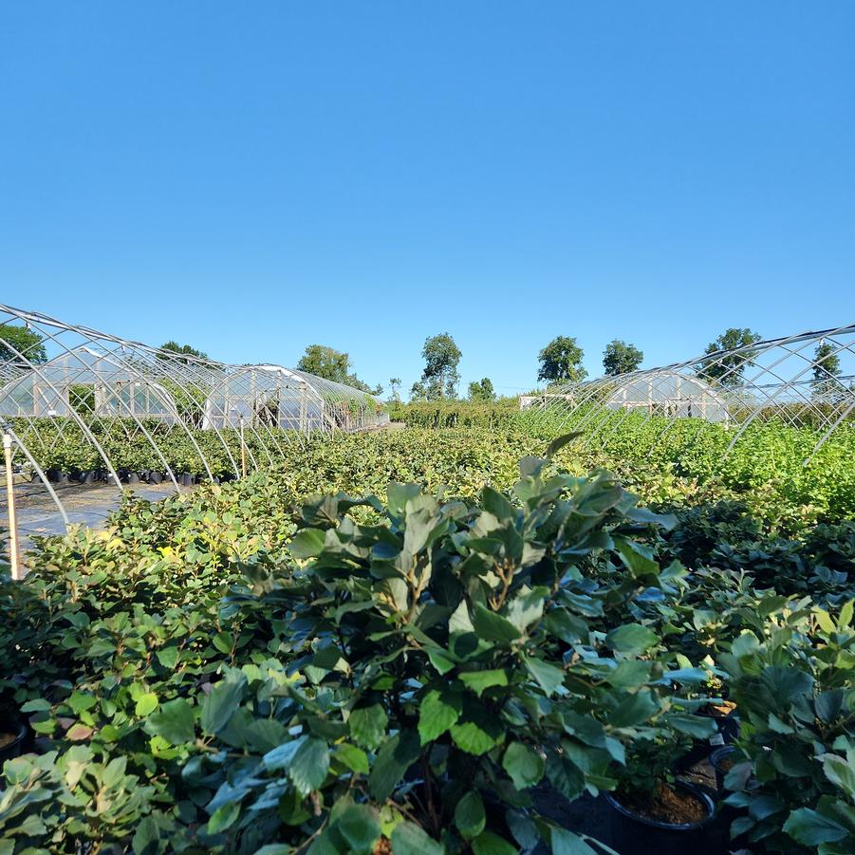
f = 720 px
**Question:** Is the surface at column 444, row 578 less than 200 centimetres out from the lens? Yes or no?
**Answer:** Yes.

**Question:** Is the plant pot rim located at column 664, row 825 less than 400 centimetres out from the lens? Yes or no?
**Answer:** Yes.

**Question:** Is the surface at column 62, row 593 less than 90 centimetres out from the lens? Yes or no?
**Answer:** No.

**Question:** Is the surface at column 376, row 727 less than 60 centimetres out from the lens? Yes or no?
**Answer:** No.

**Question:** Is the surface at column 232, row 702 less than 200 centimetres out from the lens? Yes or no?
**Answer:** Yes.

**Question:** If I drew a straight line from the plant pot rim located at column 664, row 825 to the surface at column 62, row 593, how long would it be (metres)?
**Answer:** 1.792 metres.

